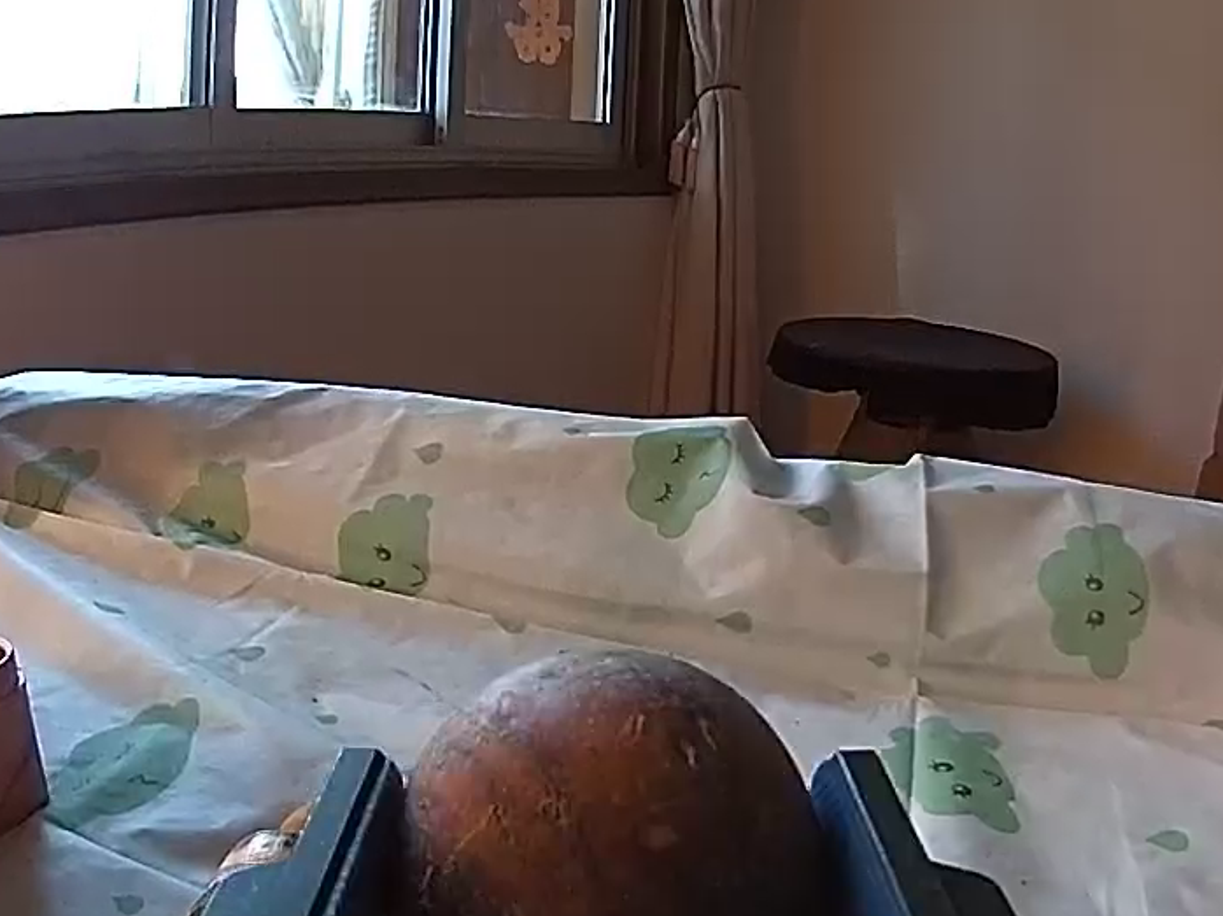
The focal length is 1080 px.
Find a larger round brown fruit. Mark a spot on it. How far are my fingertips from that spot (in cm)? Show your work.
Where the fingertips would meet: at (607, 792), depth ≈ 12.9 cm
Larger round brown fruit: at (610, 841), depth ≈ 9.4 cm
Ahead = object depth − fingertip depth = 9.4 − 12.9 = -3.5 cm
Right of the fingertips ≈ 0.0 cm
Down from the fingertips ≈ -0.5 cm
Distance = √(ahead² + right² + down²) = √((-3.5)² + 0.0² + (-0.5)²) = 3.5 cm
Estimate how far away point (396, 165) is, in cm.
172.5
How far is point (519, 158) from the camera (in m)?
2.03
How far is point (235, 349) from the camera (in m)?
1.53
